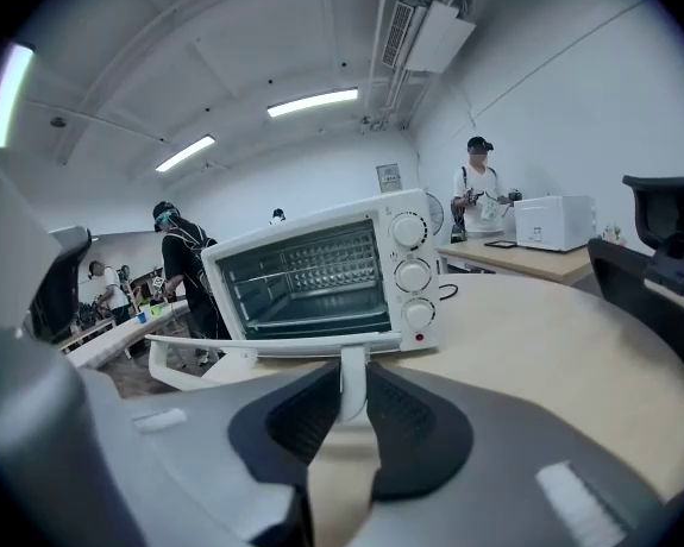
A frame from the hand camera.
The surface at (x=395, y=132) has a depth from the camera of 3.20 metres.
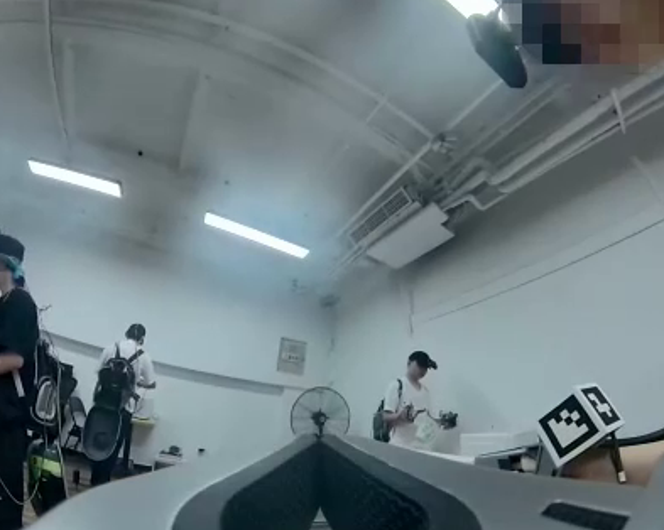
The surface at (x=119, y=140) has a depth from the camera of 2.30 metres.
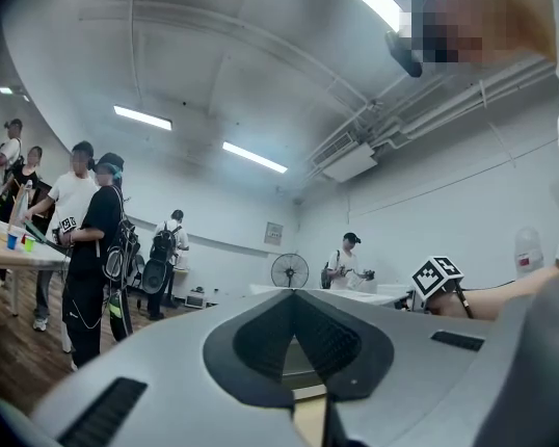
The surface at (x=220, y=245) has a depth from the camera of 3.70 metres.
